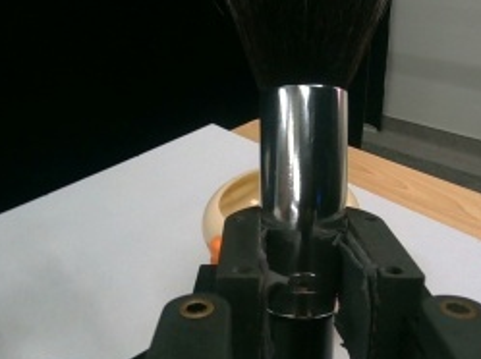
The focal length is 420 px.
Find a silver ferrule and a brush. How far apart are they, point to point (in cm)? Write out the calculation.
Silver ferrule: at (304, 114), depth ≈ 8.9 cm
Brush: at (315, 56), depth ≈ 8.5 cm
Difference in the image plane ≈ 1.1 cm
Depth difference = 8.9 - 8.5 = 0.4 cm
Distance = sqrt(difference in the image plane^2 + depth difference^2) = sqrt(1.1^2 + 0.4^2) = 1.2 cm
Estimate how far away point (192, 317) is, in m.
0.070
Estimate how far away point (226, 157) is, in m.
0.529
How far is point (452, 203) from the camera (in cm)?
43.9
